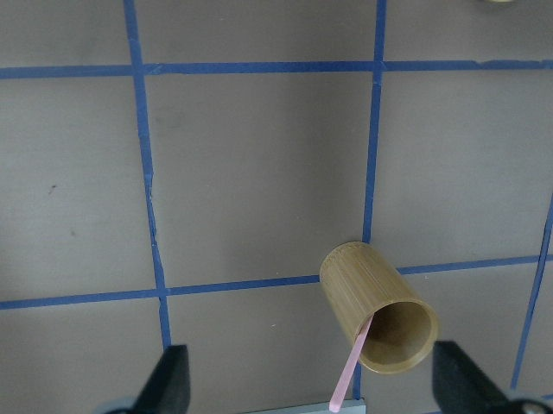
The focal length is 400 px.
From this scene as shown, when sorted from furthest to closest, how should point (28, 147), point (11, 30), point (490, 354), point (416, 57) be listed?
point (490, 354) → point (416, 57) → point (28, 147) → point (11, 30)

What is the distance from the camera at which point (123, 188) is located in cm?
41.4

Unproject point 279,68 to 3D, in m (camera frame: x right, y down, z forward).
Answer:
(0.001, -0.138, 0.399)

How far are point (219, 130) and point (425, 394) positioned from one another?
1.519 ft

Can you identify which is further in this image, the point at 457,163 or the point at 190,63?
the point at 457,163

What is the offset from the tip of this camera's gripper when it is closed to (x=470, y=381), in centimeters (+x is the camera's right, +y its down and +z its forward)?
(4.4, -0.7, -4.4)

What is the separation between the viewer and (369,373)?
53.9 centimetres

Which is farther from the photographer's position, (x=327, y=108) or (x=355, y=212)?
(x=355, y=212)

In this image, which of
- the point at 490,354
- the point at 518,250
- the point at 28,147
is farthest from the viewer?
the point at 490,354

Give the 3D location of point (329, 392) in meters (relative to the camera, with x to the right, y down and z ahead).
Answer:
(0.069, 0.249, 0.539)

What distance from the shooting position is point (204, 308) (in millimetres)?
472

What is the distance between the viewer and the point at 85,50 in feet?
1.210

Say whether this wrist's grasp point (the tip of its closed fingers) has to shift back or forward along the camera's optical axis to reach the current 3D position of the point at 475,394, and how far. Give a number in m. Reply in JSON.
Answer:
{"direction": "back", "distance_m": 0.047}

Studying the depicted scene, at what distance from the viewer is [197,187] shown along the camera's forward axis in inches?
16.74

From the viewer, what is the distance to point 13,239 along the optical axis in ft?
1.358

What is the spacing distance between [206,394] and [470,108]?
466 millimetres

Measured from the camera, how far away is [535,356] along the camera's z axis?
1.889ft

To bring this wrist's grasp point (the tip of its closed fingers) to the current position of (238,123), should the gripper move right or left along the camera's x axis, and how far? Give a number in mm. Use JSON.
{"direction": "left", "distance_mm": 53}

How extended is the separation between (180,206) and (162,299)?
0.115 meters

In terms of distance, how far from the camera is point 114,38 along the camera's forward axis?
36.9 cm

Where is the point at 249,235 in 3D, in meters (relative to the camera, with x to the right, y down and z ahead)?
(-0.033, 0.032, 0.451)

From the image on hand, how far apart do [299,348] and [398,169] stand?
25.3cm

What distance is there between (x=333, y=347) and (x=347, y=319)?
6.14 inches

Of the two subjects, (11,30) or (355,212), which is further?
(355,212)

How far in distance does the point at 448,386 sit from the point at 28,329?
467 millimetres

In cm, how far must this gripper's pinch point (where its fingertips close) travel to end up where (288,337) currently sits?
35.8

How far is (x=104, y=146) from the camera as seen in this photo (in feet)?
1.305
